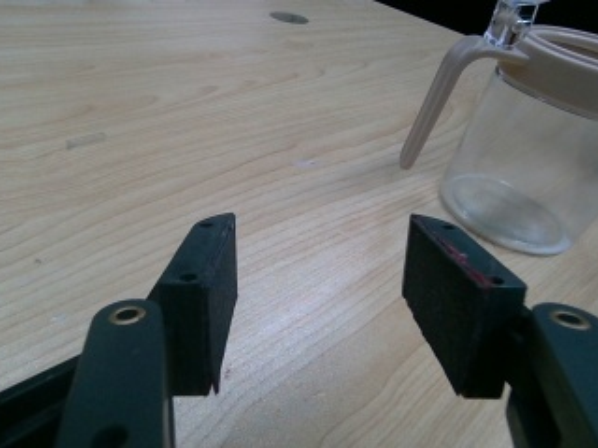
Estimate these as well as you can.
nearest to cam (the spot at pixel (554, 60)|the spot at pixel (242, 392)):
spot at pixel (242, 392)
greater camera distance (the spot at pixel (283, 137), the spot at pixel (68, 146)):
spot at pixel (283, 137)
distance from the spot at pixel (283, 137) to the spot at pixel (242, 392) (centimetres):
17.5
